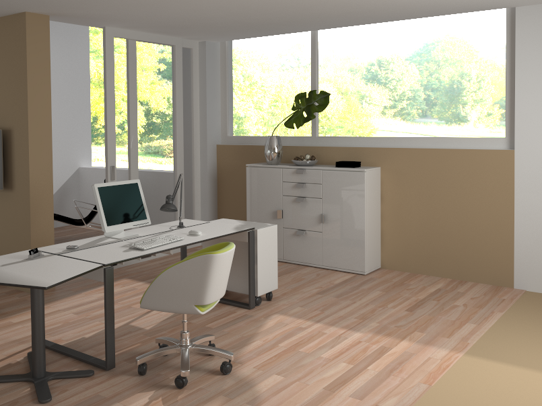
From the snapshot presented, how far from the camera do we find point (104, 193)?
4.52m

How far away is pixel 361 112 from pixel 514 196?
5.94ft

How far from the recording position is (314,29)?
656 centimetres

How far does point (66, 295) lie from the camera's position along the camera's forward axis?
5517mm

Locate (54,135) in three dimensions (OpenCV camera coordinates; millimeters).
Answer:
(-3307, -1030, 8879)

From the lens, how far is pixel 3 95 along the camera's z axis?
5.53 metres

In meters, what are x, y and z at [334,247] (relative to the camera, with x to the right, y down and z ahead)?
(0.67, 0.46, 6.39)

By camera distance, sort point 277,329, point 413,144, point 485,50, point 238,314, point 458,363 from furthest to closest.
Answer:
1. point 413,144
2. point 485,50
3. point 238,314
4. point 277,329
5. point 458,363

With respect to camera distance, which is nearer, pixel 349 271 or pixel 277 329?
pixel 277 329

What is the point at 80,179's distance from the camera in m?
9.32

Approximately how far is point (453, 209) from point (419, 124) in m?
0.93

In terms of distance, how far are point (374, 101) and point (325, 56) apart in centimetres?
81

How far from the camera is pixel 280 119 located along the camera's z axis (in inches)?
282

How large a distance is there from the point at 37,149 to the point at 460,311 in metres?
4.02

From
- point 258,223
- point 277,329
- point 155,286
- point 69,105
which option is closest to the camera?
point 155,286

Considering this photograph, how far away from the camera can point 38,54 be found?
5360mm

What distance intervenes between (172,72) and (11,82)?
205 cm

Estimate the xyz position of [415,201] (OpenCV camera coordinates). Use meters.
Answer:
(1.49, -0.02, 6.21)

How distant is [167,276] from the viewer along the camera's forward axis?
12.1 feet

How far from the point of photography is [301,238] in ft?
21.7

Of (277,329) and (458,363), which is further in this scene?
(277,329)

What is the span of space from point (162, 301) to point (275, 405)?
91 centimetres
